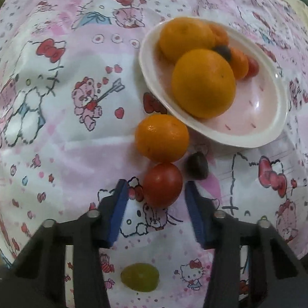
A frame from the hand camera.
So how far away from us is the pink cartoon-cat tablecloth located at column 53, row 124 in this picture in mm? 120 millimetres
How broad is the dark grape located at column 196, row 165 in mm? 20 millimetres
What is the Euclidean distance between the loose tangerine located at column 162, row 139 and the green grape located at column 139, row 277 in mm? 114 millimetres
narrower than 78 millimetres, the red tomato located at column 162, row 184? yes
